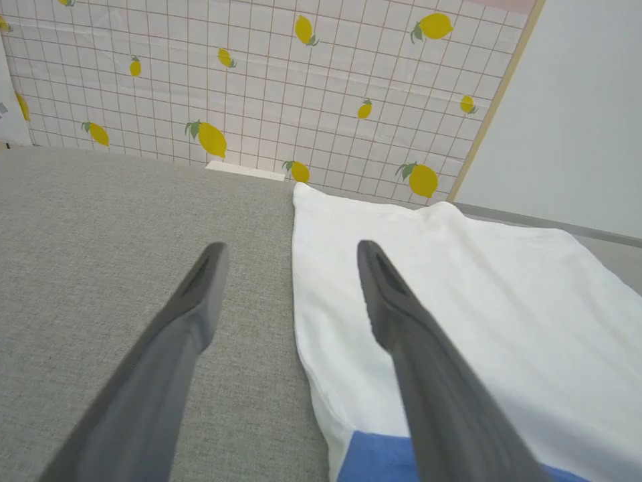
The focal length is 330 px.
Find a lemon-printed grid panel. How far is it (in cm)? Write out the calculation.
Pixel: (254, 81)
Endpoints: (27, 103), (491, 103)
Size in pixels = 491 - 27 = 464 px
True size: about 125.7 cm
Depth = focal length * true size / size in pixels = 330 * 125.7 / 464 = 89.4 cm
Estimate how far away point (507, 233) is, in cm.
37.9
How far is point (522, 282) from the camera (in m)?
0.291
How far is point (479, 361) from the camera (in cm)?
21.0
